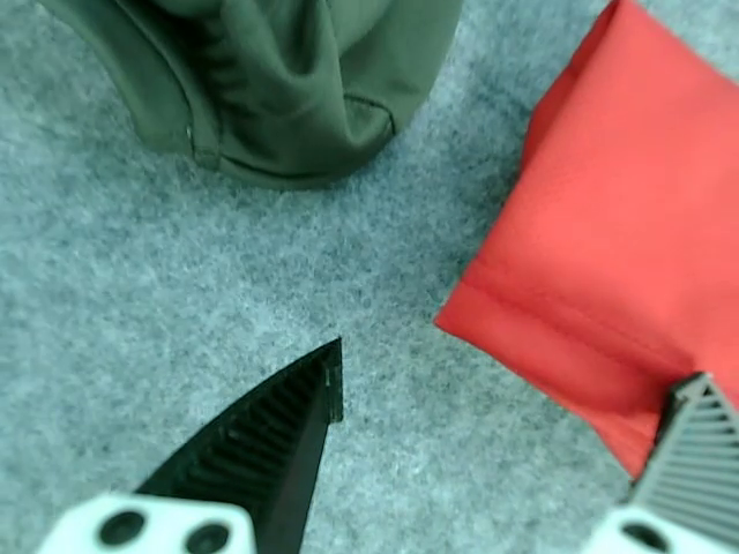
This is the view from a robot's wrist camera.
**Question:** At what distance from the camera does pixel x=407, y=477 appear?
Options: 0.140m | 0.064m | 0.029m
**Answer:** 0.140m

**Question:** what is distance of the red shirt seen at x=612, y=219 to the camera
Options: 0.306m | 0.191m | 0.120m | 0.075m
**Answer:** 0.120m

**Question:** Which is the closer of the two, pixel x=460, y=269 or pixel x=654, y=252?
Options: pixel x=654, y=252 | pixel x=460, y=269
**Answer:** pixel x=654, y=252

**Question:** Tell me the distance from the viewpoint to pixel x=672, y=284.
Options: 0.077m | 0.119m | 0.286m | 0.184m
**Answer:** 0.119m

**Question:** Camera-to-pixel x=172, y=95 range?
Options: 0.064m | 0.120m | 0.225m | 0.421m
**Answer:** 0.120m

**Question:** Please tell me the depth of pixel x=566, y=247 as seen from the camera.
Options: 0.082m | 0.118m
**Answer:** 0.118m

